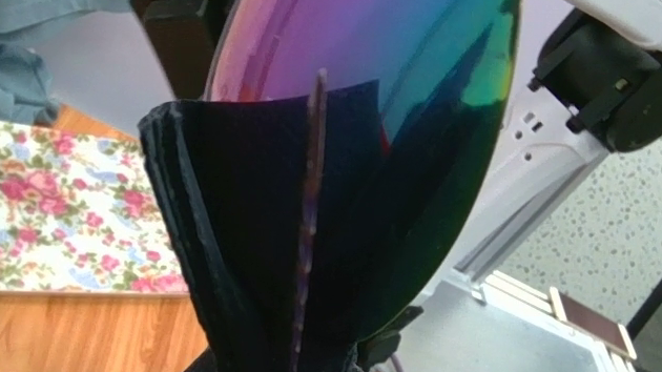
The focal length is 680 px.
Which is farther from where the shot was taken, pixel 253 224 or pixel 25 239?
pixel 25 239

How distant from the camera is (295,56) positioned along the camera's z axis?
8.7 cm

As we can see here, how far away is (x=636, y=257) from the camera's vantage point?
268.7 centimetres

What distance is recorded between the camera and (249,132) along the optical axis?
0.253 feet

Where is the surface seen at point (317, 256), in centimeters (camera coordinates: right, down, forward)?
(-0.2, 0.8, 8.0)

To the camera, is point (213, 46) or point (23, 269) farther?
point (23, 269)

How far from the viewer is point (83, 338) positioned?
54.3 centimetres

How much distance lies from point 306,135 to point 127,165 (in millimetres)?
690

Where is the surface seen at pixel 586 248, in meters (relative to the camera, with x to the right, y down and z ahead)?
(0.974, 0.243, 2.676)

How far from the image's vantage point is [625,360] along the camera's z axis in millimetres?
1038

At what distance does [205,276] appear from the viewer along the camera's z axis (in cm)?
7.8

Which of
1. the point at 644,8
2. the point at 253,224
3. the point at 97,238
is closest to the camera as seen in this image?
the point at 253,224

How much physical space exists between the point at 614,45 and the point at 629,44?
10 millimetres

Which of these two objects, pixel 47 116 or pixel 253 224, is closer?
pixel 253 224

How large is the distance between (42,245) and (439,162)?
0.57 meters

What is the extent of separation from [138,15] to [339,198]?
0.542 ft

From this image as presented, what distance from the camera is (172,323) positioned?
61.0cm

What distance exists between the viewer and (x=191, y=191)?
0.253 ft

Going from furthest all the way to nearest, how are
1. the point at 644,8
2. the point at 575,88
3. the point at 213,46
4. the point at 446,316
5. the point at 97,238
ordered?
the point at 446,316 → the point at 97,238 → the point at 575,88 → the point at 644,8 → the point at 213,46

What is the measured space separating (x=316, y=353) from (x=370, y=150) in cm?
2.5

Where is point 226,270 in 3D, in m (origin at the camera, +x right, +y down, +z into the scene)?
(-0.012, 0.010, 0.078)

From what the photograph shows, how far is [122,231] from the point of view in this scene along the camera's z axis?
65.5 cm

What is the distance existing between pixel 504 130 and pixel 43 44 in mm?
497
